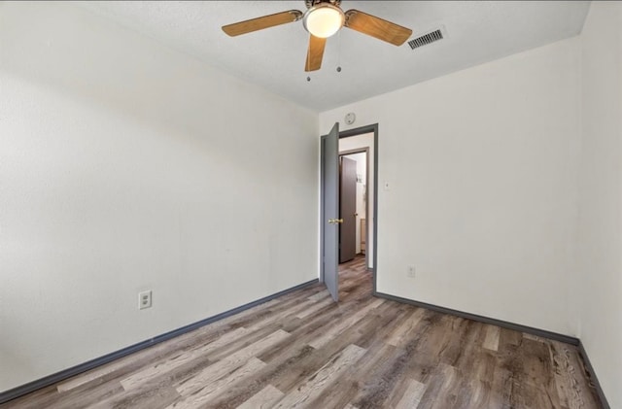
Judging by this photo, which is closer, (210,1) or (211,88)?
(210,1)

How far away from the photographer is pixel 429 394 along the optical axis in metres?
1.47

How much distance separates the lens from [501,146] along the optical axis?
2.22 meters

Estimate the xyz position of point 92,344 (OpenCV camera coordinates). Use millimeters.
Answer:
(-1447, 928, 1697)

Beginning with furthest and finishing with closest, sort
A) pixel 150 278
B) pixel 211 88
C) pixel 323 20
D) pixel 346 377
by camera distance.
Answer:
pixel 211 88
pixel 150 278
pixel 346 377
pixel 323 20

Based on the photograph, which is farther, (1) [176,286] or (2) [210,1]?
(1) [176,286]

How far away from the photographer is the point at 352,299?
2916 mm

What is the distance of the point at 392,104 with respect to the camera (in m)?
2.87

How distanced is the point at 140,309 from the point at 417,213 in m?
2.62

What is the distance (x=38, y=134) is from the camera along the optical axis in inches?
58.9

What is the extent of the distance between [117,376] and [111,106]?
1.78 meters

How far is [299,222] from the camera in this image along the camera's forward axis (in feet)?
10.6

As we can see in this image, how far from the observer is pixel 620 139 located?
125cm

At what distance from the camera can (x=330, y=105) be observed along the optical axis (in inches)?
130

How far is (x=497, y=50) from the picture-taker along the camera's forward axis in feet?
6.86

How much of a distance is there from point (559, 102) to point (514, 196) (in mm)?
774

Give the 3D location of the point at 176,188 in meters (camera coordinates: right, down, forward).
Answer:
(-1.10, -0.13, 2.09)

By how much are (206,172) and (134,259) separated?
884 millimetres

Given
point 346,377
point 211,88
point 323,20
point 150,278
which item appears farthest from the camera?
point 211,88

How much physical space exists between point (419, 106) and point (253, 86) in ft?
5.74

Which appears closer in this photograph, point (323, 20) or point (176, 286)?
point (323, 20)

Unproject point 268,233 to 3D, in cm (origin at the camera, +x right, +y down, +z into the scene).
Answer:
(-47, 32, 285)

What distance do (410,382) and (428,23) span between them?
2.39 metres
